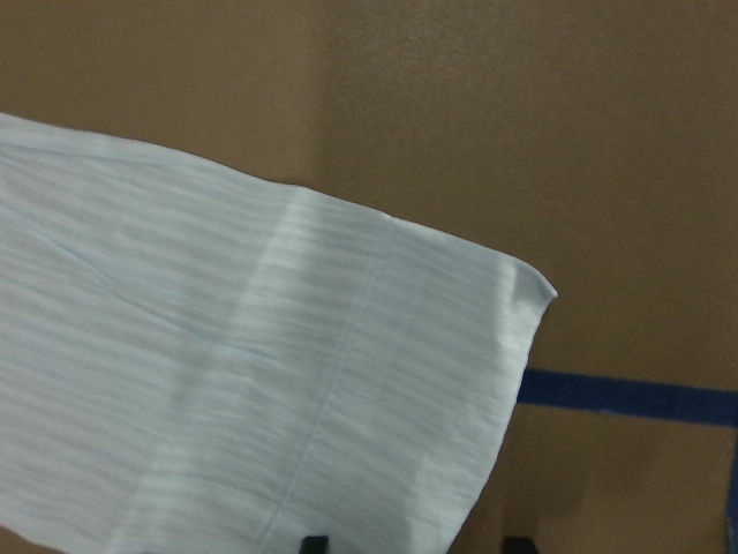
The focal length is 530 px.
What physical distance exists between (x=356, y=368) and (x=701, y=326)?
9.6 cm

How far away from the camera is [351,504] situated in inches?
6.02

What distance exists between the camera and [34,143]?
0.507ft

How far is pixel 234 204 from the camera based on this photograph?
0.497 ft

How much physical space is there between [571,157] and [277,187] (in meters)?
0.082

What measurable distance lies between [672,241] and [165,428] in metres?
0.153

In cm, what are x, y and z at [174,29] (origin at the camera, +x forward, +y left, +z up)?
(15.1, 5.6, 7.0)

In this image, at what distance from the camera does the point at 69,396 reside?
0.514 ft

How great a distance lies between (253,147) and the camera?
0.151 m

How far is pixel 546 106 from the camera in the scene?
0.146m

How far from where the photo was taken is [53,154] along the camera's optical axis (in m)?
0.154

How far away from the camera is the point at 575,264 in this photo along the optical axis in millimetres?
148

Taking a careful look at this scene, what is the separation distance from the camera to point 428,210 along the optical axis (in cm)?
14.9

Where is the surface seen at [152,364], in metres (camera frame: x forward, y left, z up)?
(0.154, 0.063, -0.026)

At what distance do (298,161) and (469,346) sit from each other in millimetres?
71

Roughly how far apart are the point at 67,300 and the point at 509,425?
0.434ft

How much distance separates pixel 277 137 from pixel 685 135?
0.112m

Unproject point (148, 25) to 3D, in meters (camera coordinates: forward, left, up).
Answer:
(0.151, 0.063, 0.071)
